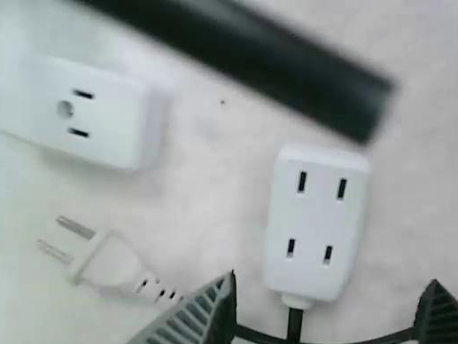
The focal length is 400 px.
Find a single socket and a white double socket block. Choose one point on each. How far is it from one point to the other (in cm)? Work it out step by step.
Single socket: at (73, 111), depth ≈ 12.8 cm
White double socket block: at (317, 222), depth ≈ 12.7 cm
Offset in the image plane ≈ 8.5 cm
Depth offset = 12.8 - 12.7 = 0.1 cm
Distance = √(offset in the image plane² + depth offset²) = √(8.5² + 0.1²) = 8.5 cm
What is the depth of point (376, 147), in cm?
13.9
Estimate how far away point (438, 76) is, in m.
0.13
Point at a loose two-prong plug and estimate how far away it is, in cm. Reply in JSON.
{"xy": [110, 261], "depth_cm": 14.6}
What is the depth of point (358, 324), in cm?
15.4
